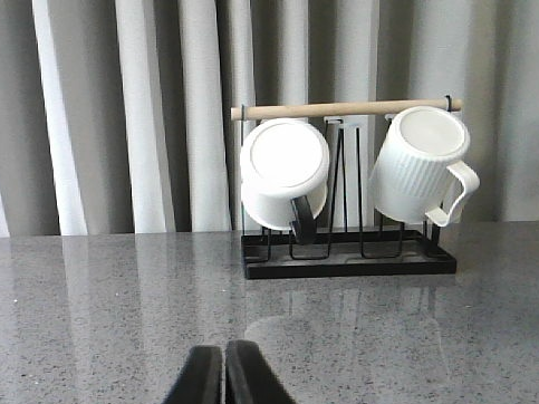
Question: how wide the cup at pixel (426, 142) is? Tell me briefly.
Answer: I'd put it at 9.8 centimeters.

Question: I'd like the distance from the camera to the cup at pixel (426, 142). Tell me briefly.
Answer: 53.1 centimeters or so.

